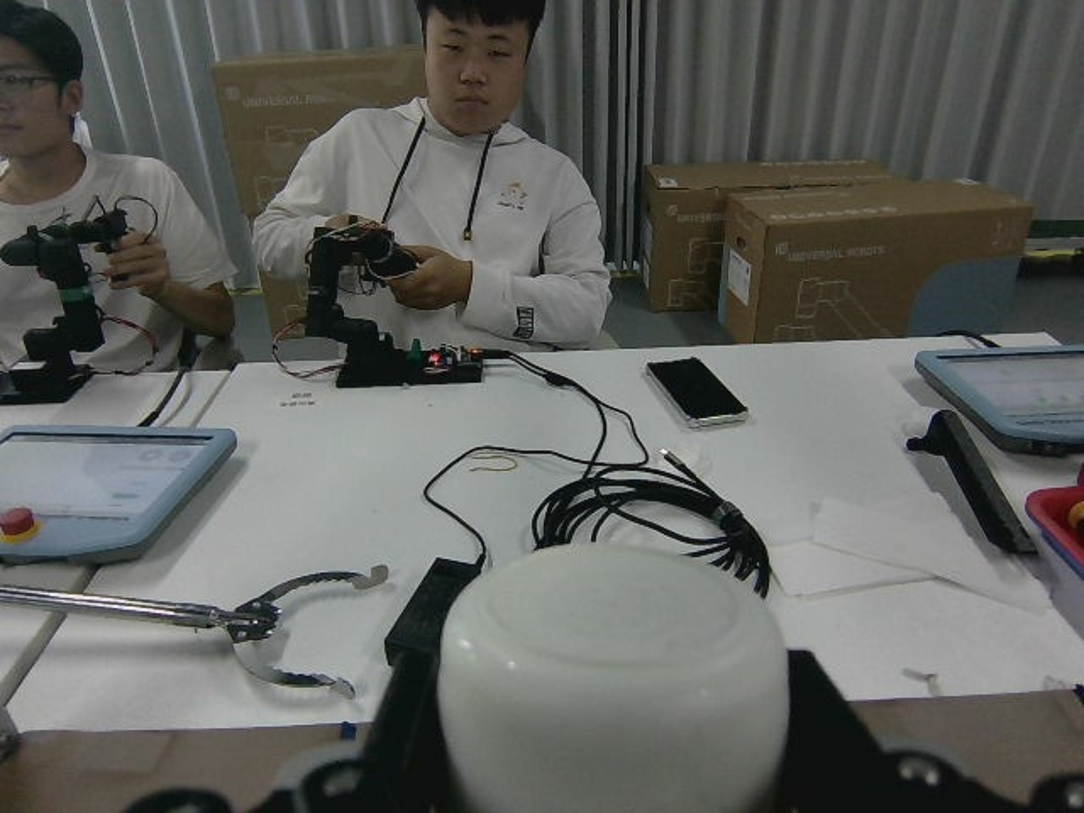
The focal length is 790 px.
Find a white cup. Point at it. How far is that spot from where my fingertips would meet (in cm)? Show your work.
Where the fingertips would meet: at (603, 690), depth ≈ 16.0 cm
White cup: at (612, 681), depth ≈ 11.2 cm
Ahead = object depth - fingertip depth = 11.2 - 16.0 = -4.8 cm
Right of the fingertips ≈ -0.2 cm
Down from the fingertips ≈ -1.8 cm
Distance = √(ahead² + right² + down²) = √((-4.8)² + (-0.2)² + (-1.8)²) = 5.1 cm
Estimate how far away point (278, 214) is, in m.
1.427
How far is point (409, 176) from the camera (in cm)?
137.3
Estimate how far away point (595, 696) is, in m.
0.111
